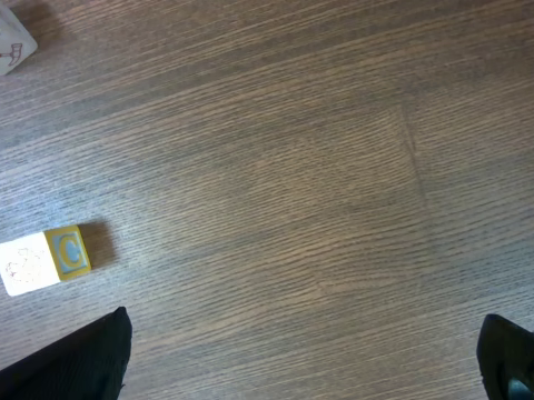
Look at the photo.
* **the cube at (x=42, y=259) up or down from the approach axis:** down
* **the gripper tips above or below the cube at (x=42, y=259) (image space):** below
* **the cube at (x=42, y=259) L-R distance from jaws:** left 0.14 metres
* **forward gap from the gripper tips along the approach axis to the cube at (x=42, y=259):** 0.09 metres
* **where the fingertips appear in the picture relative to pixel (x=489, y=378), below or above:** above
